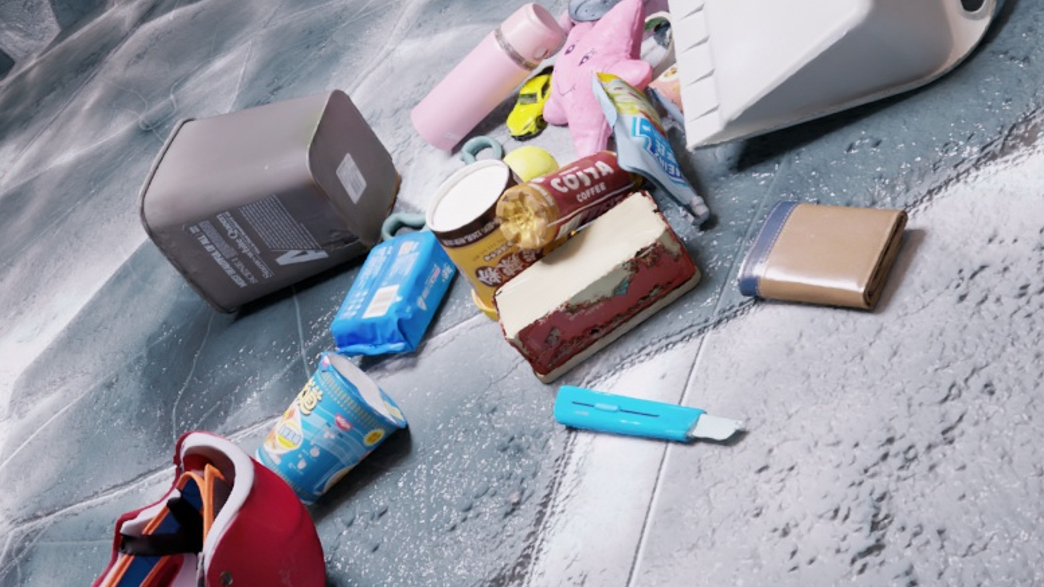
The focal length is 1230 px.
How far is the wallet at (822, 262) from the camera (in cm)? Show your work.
Opposite edges: (751, 246), (894, 261)
Actual span parallel to the image plane ≈ 11.1 cm
Apparent span = √((894 − 751)² + (261 − 246)²) = 144 px
Depth = focal length × actual span ÷ apparent span = 1230 × 11.1 ÷ 144 = 94.8 cm
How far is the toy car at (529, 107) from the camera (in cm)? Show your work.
Opposite edges: (543, 66), (534, 136)
Actual span parallel to the image plane ≈ 8.0 cm
Apparent span = √((543 − 534)² + (136 − 66)²) = 71 px
Depth = focal length × actual span ÷ apparent span = 1230 × 8.0 ÷ 71 = 138.6 cm
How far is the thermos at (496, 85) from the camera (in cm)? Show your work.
Opposite edges: (423, 139), (551, 15)
Actual span parallel to the image plane ≈ 20.6 cm
Apparent span = √((551 − 423)² + (139 − 15)²) = 178 px
Depth = focal length × actual span ÷ apparent span = 1230 × 20.6 ÷ 178 = 142.3 cm
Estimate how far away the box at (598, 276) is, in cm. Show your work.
Opposite edges: (507, 343), (674, 231)
Actual span parallel to the image plane ≈ 17.2 cm
Apparent span = √((674 − 507)² + (343 − 231)²) = 201 px
Depth = focal length × actual span ÷ apparent span = 1230 × 17.2 ÷ 201 = 105.3 cm
